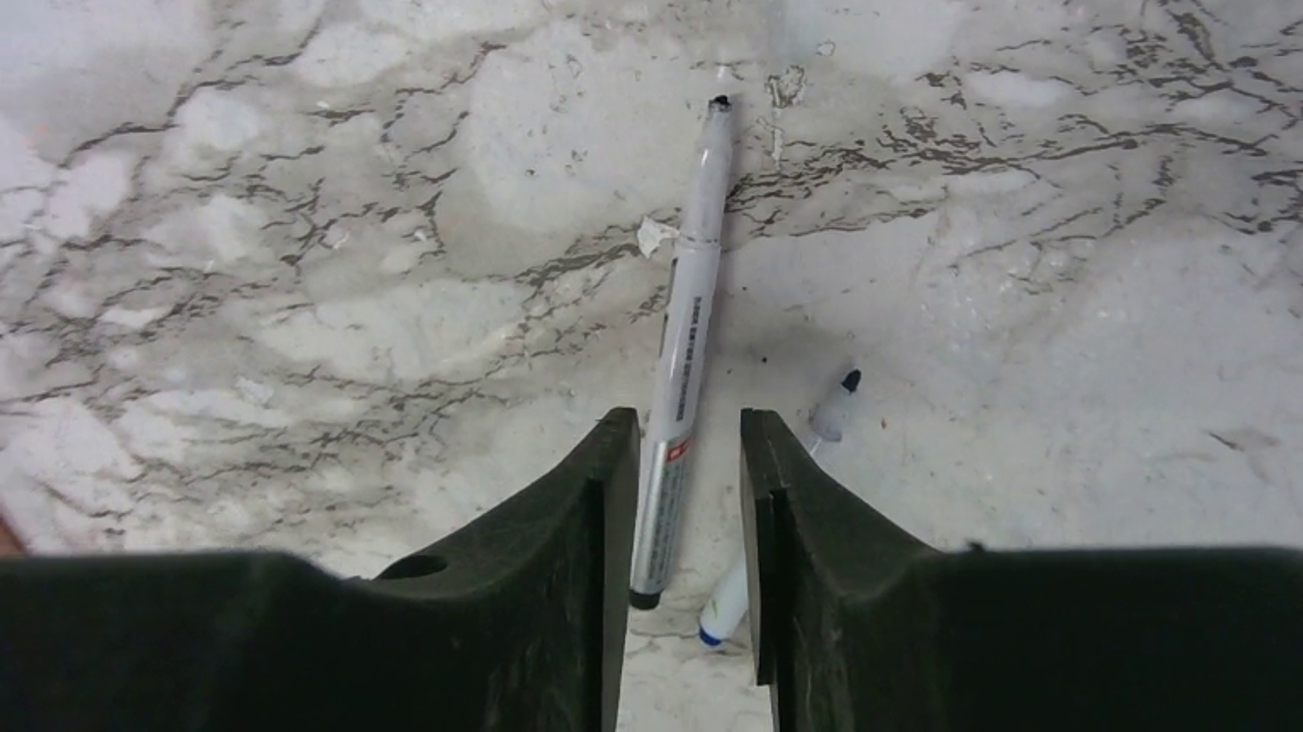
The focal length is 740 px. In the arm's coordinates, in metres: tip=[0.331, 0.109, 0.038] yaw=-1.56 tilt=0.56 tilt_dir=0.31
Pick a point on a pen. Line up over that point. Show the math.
Pen: at (697, 242)
Where the gripper would land: (715, 374)
Offset right in the image ≈ -0.004 m
Offset up in the image ≈ 0.032 m
Image right, in the arm's axes = (cos(yaw), sin(yaw)) = (cos(-1.56), sin(-1.56)) = (0.011, -1.000)
Image up, in the arm's axes = (-sin(yaw), cos(yaw)) = (1.000, 0.011)
Move = offset right × image right + offset up × image up = -0.004 × (0.011, -1.000) + 0.032 × (1.000, 0.011) = (0.032, 0.004) m
Goal = tip + move = (0.331, 0.109) + (0.032, 0.004) = (0.363, 0.113) m
Length of the move = √(0.032² + 0.004²) = 0.032 m
Lined up before the move (within 0.02 m)? 0.032 ≥ 0.02, so no
